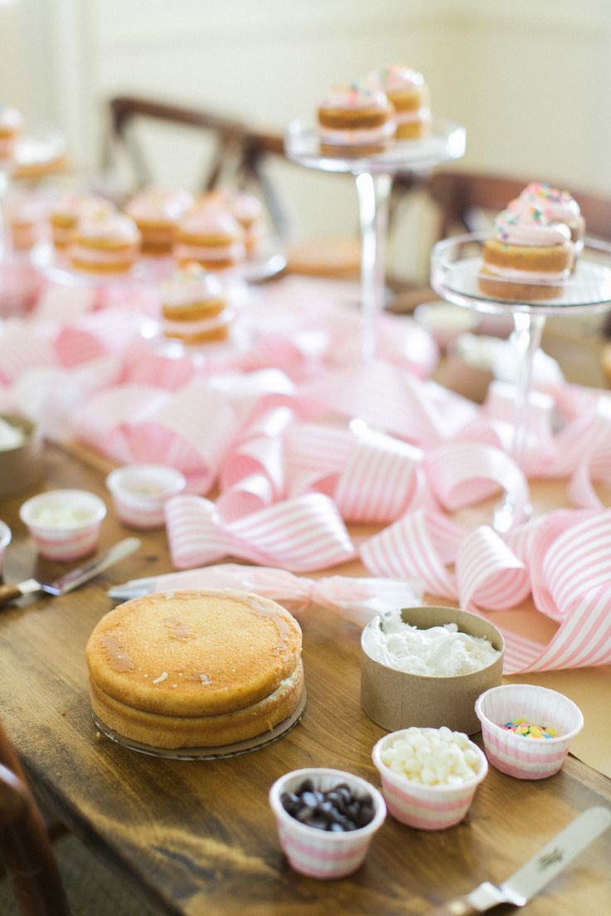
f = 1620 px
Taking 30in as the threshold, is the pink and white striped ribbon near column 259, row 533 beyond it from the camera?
yes

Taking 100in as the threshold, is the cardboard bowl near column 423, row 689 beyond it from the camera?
no

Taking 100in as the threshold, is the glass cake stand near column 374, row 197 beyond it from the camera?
no

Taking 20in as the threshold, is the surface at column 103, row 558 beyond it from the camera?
yes

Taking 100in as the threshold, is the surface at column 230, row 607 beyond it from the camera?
no

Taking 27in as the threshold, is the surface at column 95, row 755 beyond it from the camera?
yes

